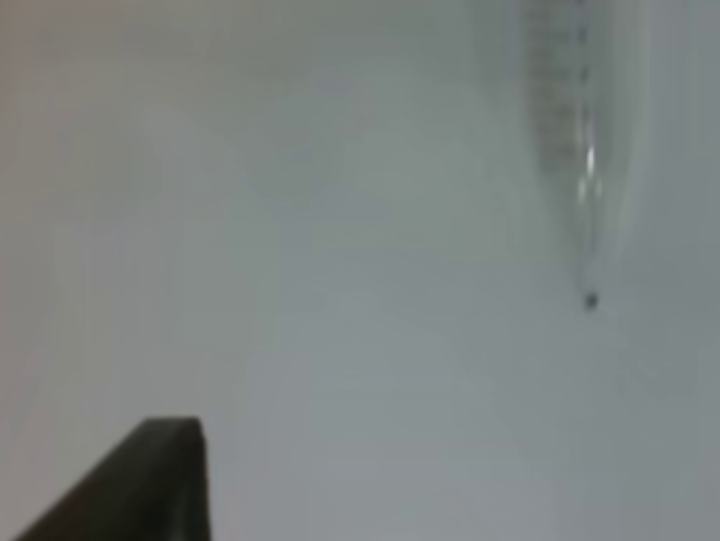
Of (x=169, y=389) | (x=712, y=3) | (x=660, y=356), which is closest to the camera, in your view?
(x=712, y=3)

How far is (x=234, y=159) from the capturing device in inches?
8.94

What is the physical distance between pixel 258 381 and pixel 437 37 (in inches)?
3.01

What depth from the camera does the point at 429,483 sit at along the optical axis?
0.24 m

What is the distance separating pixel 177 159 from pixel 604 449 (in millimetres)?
97

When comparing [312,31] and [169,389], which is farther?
[169,389]

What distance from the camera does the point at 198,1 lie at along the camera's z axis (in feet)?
0.72

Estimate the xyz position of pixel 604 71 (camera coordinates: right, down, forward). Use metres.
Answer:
(0.042, -0.035, 0.207)

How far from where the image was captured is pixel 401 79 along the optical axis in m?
0.22

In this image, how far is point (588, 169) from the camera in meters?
0.21

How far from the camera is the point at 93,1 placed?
0.22 m

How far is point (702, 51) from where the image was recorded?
203 mm

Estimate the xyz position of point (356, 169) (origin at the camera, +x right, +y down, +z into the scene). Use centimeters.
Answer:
(-0.1, -1.9, 22.3)

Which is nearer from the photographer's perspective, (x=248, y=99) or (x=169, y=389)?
(x=248, y=99)

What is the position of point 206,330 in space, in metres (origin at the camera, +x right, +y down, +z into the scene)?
(-0.030, 0.012, 0.239)

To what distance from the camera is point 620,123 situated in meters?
0.21

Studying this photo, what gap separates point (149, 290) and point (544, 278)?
0.08m

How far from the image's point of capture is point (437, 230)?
223 mm

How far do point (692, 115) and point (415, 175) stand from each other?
1.99 inches

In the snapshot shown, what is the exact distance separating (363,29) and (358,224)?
36 mm

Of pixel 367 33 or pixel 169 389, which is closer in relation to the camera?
pixel 367 33

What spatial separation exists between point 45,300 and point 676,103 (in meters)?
0.13

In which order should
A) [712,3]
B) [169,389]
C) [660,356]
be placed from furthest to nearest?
[169,389] → [660,356] → [712,3]
